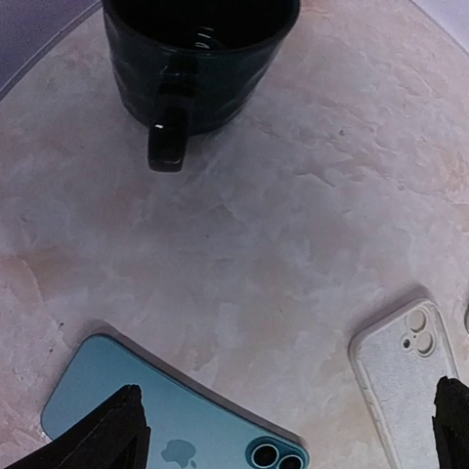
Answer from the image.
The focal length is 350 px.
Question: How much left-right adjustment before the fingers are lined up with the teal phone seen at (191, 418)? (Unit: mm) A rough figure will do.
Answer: left by 51 mm

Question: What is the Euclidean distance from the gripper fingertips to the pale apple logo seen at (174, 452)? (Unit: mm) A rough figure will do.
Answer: 109 mm

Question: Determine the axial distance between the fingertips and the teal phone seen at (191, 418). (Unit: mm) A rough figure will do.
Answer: 40 mm

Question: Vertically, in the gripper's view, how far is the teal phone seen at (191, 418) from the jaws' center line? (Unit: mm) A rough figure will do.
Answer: down by 72 mm

